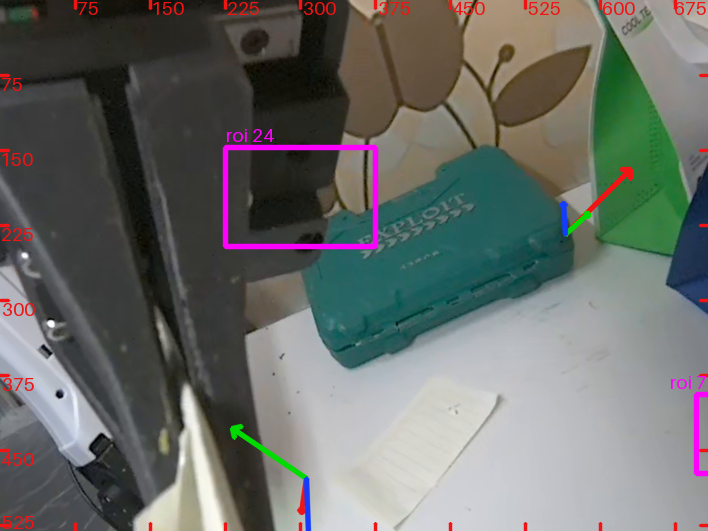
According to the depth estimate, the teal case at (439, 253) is 612mm from the camera.
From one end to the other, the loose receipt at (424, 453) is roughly 132mm.
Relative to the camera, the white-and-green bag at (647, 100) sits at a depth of 515mm.
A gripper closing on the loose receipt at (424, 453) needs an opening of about 61mm.
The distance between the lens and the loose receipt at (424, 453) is 522mm.
